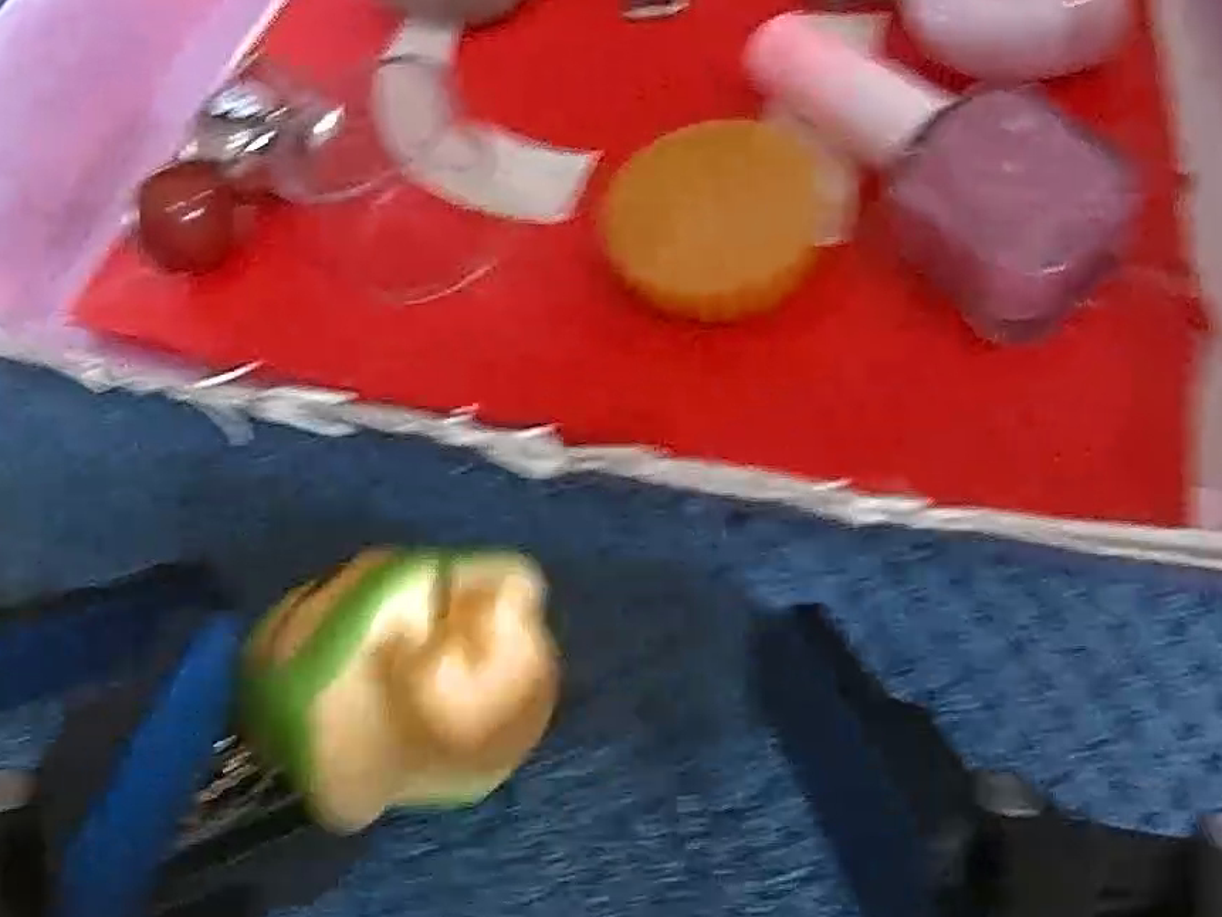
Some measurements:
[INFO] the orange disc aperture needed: 1.5 inches.
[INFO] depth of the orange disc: 5.5 inches.
